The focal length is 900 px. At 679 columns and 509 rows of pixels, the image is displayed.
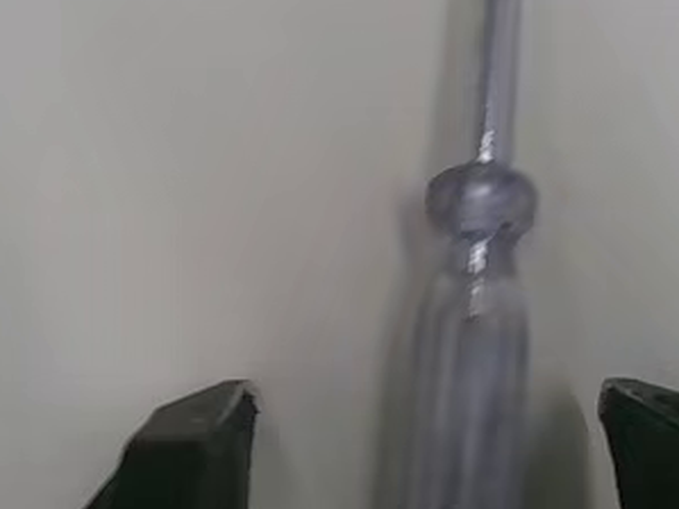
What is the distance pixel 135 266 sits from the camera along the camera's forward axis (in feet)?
0.358

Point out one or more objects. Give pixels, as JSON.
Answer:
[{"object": "clear-handled screwdriver", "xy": [459, 457]}]

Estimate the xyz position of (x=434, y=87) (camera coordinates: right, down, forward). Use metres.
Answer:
(0.012, -0.021, 0.115)

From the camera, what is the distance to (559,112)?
0.379 feet

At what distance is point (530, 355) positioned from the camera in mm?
108

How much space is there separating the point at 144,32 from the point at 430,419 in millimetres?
60

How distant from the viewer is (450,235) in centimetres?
10.4

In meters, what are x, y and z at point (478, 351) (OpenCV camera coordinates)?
(0.015, 0.011, 0.097)

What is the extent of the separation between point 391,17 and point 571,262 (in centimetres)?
3.9

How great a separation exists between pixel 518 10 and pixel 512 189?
2.7 centimetres

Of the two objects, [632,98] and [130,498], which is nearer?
[130,498]

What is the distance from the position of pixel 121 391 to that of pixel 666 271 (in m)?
0.069

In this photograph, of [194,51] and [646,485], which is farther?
[194,51]

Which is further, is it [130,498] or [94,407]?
[94,407]

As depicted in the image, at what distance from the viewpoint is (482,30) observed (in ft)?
0.379

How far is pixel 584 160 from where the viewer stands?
0.375 ft

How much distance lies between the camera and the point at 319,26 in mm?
116

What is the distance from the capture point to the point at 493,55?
0.370 feet
